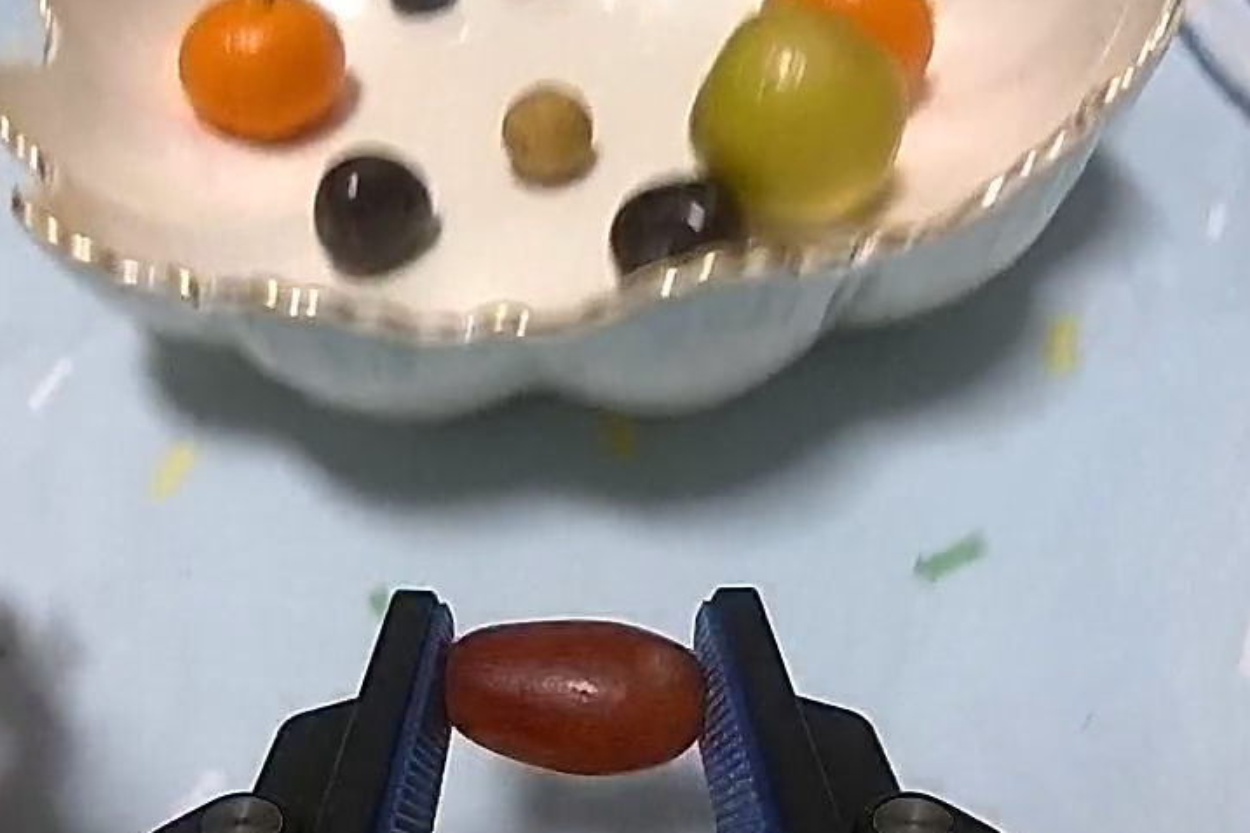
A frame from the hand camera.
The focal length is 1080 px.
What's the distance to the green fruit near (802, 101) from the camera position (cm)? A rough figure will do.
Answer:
21
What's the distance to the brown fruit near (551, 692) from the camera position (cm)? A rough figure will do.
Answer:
11
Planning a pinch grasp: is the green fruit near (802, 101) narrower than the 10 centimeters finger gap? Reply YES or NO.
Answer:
YES
